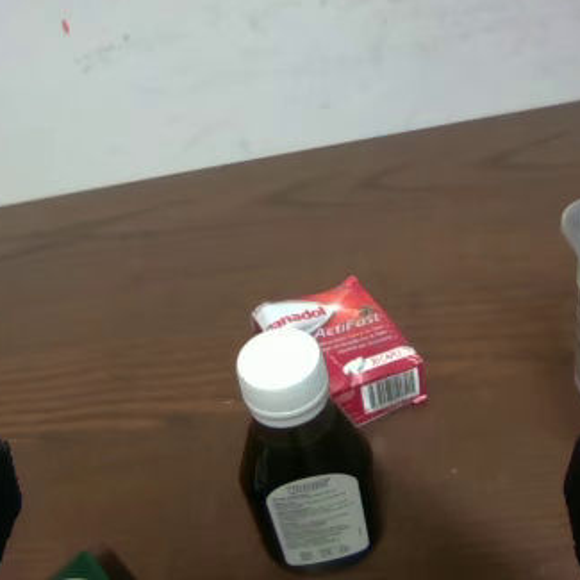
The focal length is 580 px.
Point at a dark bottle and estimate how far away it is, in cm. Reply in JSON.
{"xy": [306, 461], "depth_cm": 20.6}
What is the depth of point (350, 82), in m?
0.571
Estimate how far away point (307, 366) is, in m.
0.194
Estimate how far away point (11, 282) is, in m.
0.505
